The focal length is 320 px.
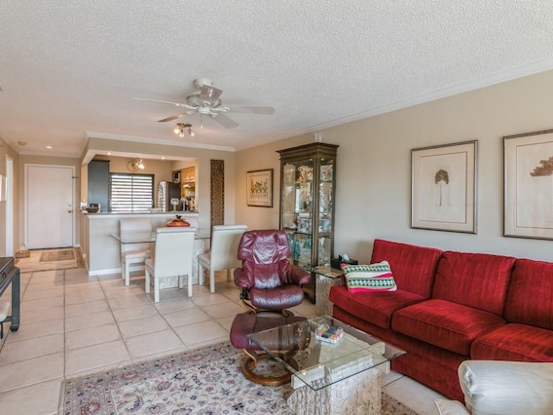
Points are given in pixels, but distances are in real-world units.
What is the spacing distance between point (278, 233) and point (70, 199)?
23.2 ft

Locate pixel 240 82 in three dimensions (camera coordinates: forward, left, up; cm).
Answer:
(307, 34, 120)

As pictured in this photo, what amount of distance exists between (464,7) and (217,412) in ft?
9.52

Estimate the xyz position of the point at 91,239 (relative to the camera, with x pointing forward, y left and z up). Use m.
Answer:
(5.58, 3.24, -0.55)

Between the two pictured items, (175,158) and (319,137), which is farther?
(175,158)

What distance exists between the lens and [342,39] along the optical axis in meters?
2.24

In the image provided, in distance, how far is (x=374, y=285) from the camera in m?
3.09

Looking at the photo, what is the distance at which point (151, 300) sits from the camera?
430 cm

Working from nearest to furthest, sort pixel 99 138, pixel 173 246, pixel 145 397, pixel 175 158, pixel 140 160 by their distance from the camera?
pixel 145 397 < pixel 173 246 < pixel 99 138 < pixel 175 158 < pixel 140 160

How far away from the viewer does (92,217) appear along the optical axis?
18.4 ft

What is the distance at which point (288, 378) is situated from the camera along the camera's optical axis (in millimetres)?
2422

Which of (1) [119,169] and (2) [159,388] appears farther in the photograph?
(1) [119,169]

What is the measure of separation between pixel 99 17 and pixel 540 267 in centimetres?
347

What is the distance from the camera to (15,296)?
10.5ft

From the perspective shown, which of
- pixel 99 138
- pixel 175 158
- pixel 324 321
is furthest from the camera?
pixel 175 158

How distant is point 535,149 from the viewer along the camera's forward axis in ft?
8.56

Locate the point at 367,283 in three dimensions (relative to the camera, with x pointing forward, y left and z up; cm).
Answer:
(310, -88, -74)

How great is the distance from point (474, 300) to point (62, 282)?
565 centimetres

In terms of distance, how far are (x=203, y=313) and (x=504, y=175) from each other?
11.2ft

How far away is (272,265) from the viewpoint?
381 centimetres

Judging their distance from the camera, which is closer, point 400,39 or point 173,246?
point 400,39

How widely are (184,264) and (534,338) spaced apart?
3756mm

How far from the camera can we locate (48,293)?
4499 millimetres
